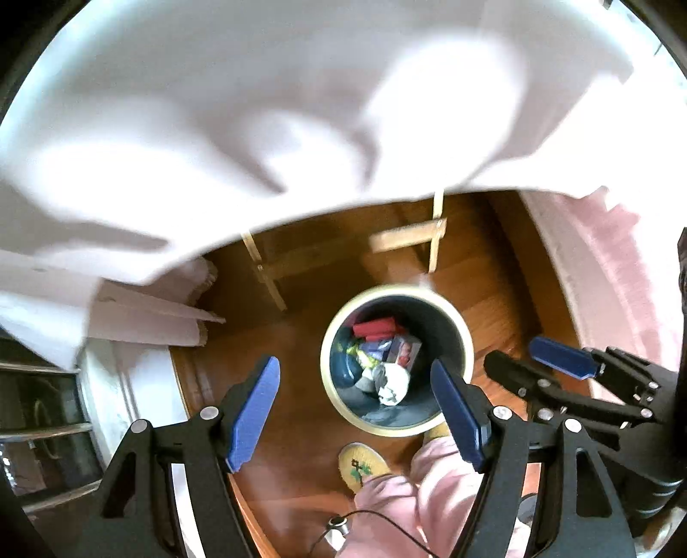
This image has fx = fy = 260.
Depth reading at pixel (383, 301)? I'd say 18.0 inches.
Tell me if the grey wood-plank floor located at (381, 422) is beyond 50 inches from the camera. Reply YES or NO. I can't tell, because I don't see any grey wood-plank floor.
Is pixel (408, 397) nearer the camera than pixel (343, 300) is? Reply YES or NO. YES
Point to a yellow slipper, then give the depth in inches. (360, 465), 19.7 inches
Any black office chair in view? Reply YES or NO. NO
